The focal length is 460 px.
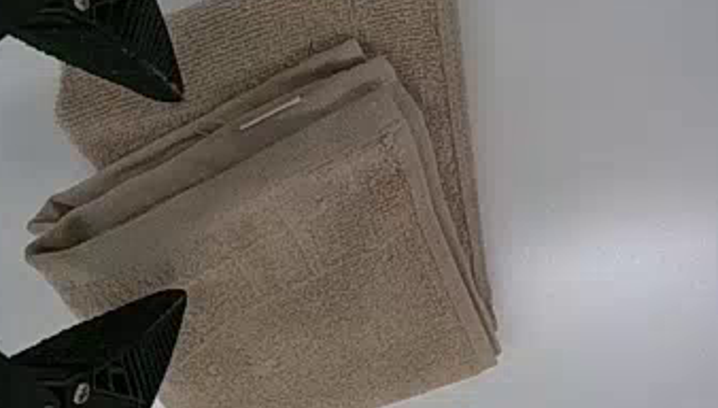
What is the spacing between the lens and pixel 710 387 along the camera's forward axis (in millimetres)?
321

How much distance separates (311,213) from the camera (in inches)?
8.61

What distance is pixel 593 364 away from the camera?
0.305 metres

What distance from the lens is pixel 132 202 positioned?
0.215m

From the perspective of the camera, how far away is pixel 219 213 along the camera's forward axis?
21.0 cm

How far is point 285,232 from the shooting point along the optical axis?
22.1cm

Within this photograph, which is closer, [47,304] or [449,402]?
[47,304]

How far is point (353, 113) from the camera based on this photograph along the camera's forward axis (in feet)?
0.672

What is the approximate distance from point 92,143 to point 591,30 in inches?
9.59

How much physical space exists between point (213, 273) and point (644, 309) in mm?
261

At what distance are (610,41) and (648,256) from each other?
132 millimetres

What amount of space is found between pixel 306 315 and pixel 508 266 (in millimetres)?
119

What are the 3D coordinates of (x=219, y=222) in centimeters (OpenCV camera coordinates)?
(-6.4, 0.8, 21.1)

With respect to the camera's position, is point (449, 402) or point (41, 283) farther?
point (449, 402)

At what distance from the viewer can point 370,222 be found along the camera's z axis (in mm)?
226

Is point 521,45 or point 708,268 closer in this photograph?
point 521,45

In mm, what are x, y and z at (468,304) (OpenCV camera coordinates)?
(59, 55, 253)
